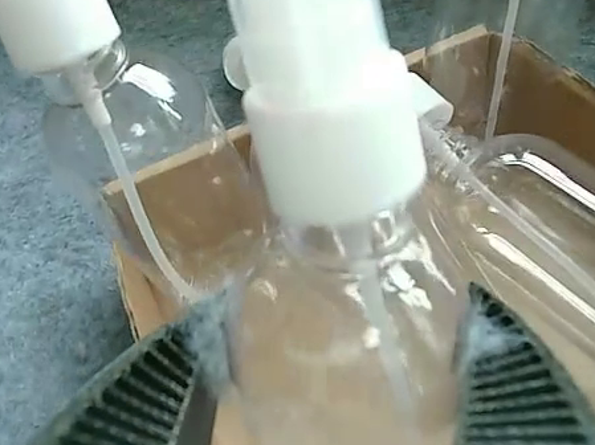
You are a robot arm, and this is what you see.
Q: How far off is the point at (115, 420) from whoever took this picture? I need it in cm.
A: 9.2 centimeters from the camera.
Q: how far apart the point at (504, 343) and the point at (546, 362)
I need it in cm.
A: Straight line: 0.7 centimeters.
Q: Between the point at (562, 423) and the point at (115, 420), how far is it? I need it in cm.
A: Somewhere around 6.5 centimeters.
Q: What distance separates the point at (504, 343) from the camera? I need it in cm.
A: The point at (504, 343) sits about 9.8 centimeters away.
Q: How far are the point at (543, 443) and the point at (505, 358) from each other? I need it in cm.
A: approx 1.5 centimeters
